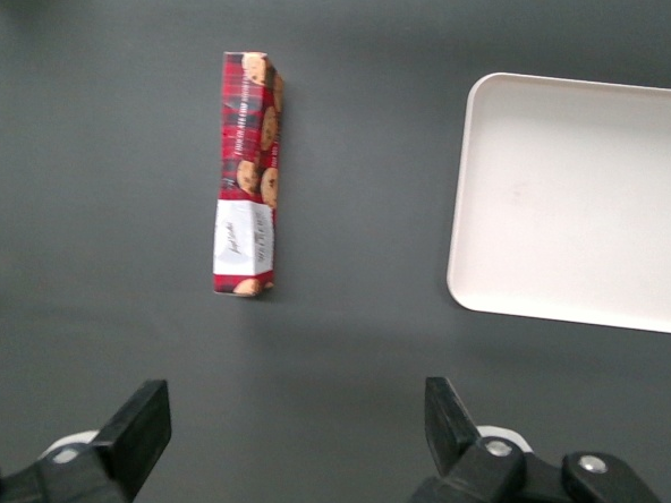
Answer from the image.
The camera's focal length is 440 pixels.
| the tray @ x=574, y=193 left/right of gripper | right |
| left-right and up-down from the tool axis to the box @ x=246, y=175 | left 5.9 centimetres, up 7.0 centimetres |
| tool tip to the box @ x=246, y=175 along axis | 25.3 centimetres |
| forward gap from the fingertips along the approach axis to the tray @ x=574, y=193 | 32.5 centimetres |
